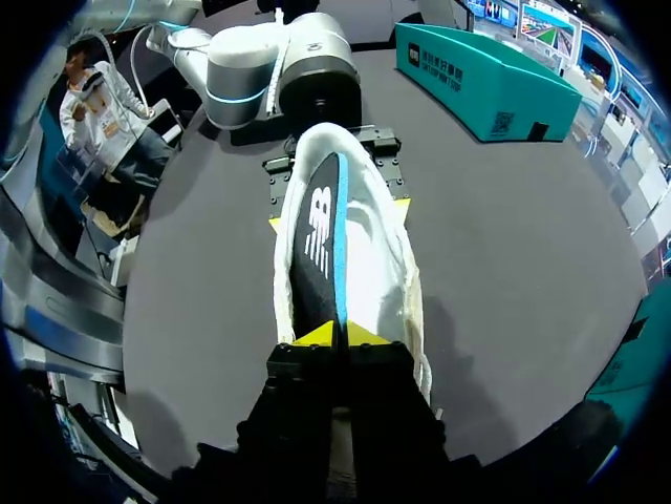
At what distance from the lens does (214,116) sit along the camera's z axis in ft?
0.909

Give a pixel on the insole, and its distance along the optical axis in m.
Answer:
[317, 246], 0.130 m

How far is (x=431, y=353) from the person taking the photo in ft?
0.528

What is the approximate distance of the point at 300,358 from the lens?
0.258 ft

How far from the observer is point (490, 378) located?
13.6cm

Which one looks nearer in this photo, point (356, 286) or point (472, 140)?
point (356, 286)

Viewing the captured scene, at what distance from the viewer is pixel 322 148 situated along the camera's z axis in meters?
0.134

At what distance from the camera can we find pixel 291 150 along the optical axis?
200 millimetres

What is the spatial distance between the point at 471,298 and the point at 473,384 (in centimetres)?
8.2

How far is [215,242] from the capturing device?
0.251 meters

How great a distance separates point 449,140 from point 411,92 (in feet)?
0.584

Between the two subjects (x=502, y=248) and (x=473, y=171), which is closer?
(x=502, y=248)

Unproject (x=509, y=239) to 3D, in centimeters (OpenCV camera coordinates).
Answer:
(19.2, -0.3, 19.5)

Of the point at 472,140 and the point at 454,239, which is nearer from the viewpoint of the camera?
the point at 454,239

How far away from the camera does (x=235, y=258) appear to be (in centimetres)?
23.5

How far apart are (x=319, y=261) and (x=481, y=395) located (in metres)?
0.185

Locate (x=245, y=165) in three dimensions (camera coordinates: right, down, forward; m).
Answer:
(-0.145, -0.123, 0.316)

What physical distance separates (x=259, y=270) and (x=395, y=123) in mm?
298

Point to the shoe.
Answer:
(382, 253)
